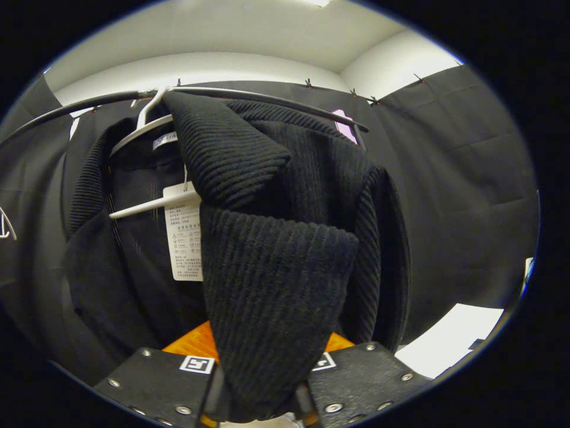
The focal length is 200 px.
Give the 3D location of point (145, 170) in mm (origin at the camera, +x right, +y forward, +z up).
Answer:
(-141, 151, 53)

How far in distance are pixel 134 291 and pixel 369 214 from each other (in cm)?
21.4

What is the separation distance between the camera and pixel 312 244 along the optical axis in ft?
0.22

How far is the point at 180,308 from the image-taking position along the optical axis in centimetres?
13.8

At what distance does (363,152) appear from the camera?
10.6 centimetres

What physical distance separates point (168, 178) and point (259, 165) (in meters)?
0.12

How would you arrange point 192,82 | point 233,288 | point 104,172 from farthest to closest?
point 192,82
point 104,172
point 233,288

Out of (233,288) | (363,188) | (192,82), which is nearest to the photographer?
(233,288)

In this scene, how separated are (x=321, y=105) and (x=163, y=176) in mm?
1127

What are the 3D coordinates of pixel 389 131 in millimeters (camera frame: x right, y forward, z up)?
(763, 1062, 646)

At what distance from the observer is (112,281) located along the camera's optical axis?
109 millimetres

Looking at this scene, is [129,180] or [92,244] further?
[129,180]

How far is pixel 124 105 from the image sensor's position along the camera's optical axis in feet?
1.93

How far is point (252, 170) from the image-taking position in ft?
0.26

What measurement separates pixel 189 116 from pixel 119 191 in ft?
0.45

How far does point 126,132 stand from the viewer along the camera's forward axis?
146mm

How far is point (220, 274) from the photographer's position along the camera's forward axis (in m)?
0.07

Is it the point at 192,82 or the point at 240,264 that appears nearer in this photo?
the point at 240,264

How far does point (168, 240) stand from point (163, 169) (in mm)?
78

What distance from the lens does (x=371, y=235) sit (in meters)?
0.10

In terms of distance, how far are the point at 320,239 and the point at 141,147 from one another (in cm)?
21.0

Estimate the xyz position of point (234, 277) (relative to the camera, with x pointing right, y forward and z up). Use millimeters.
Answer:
(-19, 66, -27)

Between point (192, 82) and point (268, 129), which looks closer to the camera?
point (268, 129)
